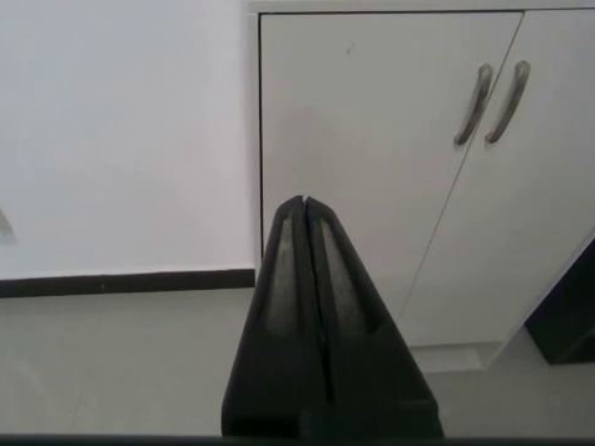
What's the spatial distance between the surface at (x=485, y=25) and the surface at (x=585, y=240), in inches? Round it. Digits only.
16
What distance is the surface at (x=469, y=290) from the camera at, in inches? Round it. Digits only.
27
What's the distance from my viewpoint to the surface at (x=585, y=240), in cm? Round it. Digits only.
61
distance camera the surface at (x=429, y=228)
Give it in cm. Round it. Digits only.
57
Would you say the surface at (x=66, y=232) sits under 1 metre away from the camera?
yes
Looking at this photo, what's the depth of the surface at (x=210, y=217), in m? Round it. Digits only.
0.85
